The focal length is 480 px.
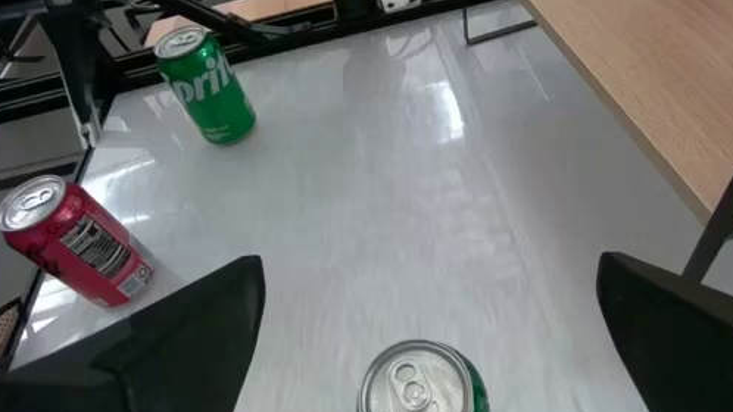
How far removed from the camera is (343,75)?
24.04 inches

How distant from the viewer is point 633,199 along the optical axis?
1.315 feet

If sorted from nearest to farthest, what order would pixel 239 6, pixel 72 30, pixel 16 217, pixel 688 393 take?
pixel 688 393
pixel 72 30
pixel 16 217
pixel 239 6

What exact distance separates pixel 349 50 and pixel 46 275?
44.1 cm

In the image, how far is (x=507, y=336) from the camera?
35.4cm

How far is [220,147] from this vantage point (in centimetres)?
57.2

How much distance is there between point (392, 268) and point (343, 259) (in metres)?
0.046

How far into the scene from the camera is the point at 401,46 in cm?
62.4

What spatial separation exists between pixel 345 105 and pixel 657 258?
0.365 m

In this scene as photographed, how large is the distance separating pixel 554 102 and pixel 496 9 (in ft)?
0.674

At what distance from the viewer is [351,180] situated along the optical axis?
491 millimetres

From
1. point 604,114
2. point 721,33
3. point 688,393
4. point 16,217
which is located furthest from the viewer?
point 604,114

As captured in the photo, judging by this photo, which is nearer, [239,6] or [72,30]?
[72,30]

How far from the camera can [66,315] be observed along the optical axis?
18.26 inches

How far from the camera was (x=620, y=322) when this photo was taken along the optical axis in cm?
9.6

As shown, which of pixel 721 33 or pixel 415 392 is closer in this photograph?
pixel 415 392

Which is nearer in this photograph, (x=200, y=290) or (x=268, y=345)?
(x=200, y=290)

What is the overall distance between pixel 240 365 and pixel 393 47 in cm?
58.6

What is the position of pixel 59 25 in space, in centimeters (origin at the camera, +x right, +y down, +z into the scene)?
(-20.9, -12.3, 33.1)

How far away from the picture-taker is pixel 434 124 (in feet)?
1.691

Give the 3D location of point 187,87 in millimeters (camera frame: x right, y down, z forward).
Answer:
(-185, -123, 500)

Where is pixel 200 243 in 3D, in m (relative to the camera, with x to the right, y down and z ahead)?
(-0.165, 0.037, 0.483)

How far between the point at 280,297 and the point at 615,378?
0.270m
